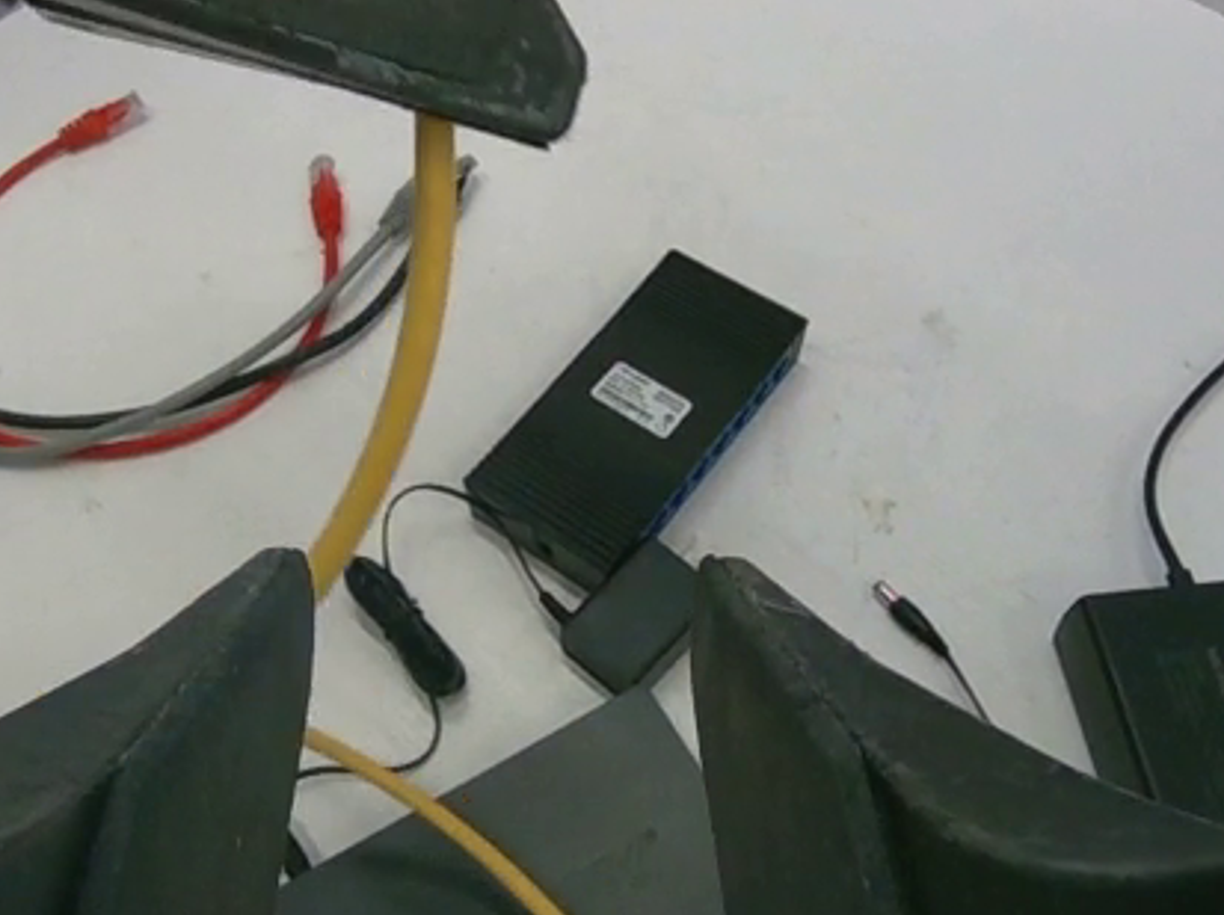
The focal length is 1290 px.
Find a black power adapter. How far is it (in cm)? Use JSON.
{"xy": [1183, 703], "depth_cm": 41.3}
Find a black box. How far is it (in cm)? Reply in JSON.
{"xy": [591, 475], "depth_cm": 48.3}
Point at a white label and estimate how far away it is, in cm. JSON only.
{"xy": [632, 395], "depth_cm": 50.2}
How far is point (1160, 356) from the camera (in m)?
0.532
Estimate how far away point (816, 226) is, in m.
0.578
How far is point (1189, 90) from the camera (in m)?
0.616
